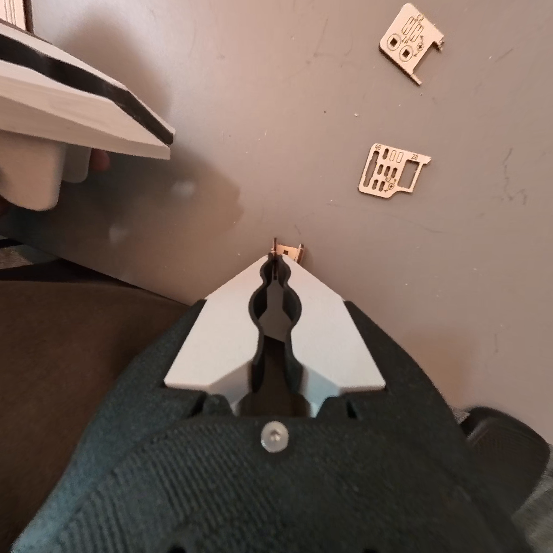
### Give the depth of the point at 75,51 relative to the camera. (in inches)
5.3

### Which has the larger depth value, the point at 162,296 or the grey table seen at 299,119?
point at 162,296

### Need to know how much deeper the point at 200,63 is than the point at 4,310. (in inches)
0.8

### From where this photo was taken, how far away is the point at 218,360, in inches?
2.8

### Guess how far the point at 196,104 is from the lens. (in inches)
5.6

